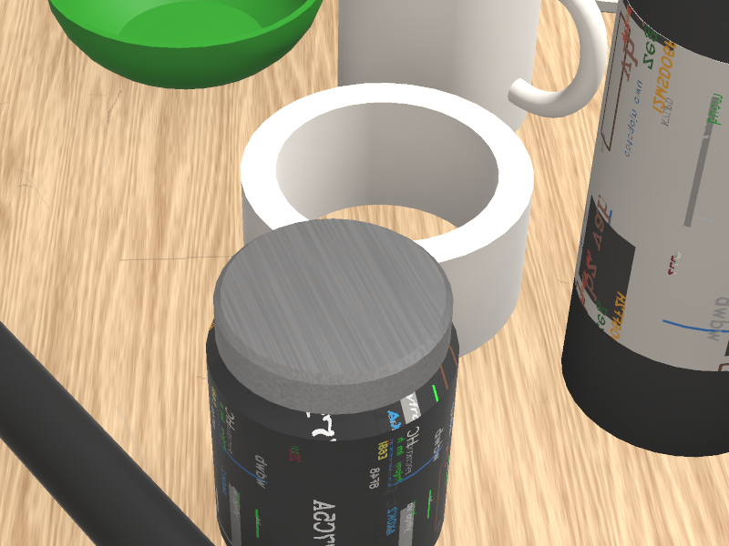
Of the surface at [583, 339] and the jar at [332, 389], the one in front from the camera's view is the jar at [332, 389].
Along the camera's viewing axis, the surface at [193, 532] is 43.2 cm out.
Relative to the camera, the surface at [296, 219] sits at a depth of 49.6 cm.
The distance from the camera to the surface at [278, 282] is 40.5 cm.
